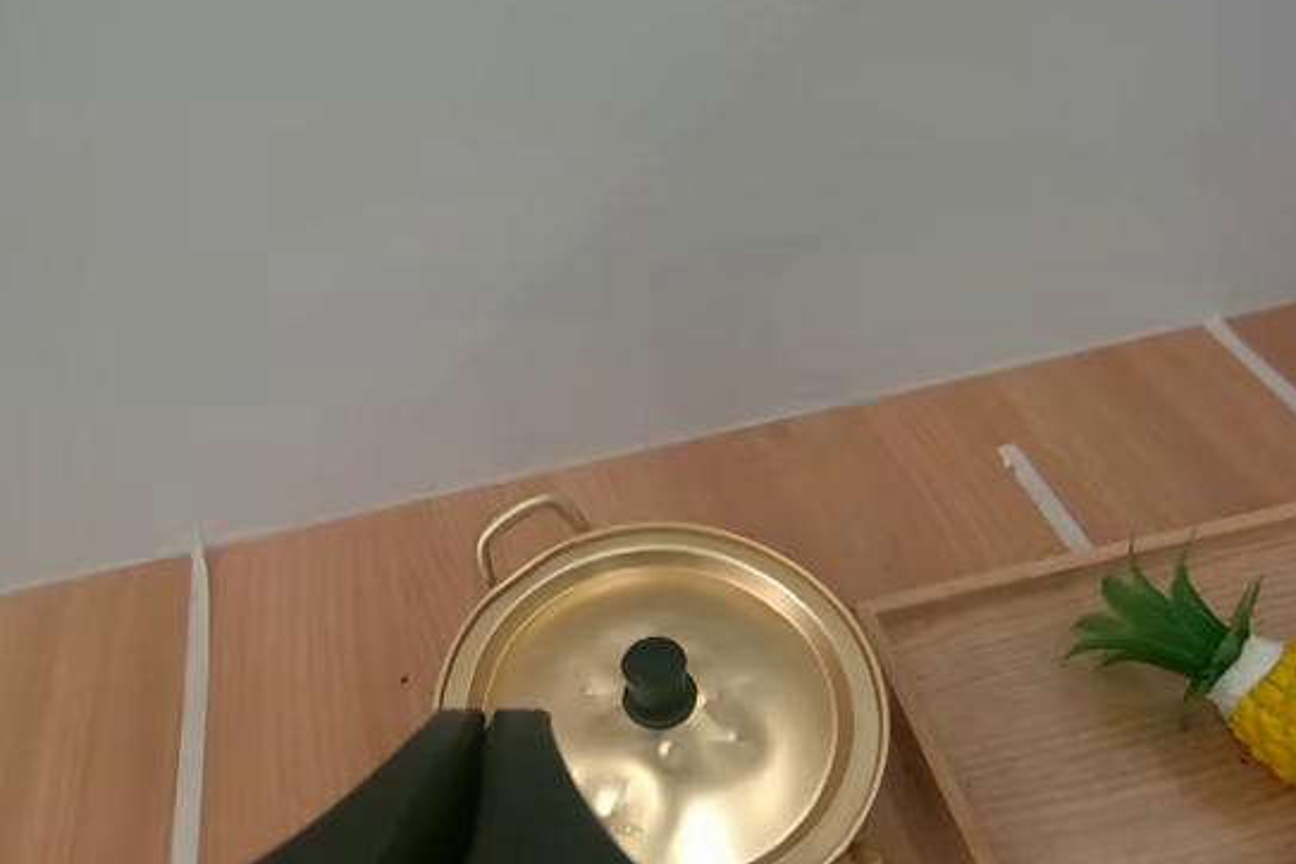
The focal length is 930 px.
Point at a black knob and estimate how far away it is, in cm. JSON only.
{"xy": [657, 681], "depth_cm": 32.5}
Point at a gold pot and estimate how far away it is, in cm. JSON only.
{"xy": [662, 748], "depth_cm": 33.6}
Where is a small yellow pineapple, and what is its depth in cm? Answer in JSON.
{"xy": [1242, 676], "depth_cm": 35.2}
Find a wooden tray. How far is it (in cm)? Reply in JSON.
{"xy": [1051, 784], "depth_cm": 37.9}
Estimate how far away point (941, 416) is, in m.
0.532
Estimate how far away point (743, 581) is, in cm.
38.7
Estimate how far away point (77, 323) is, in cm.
40.5
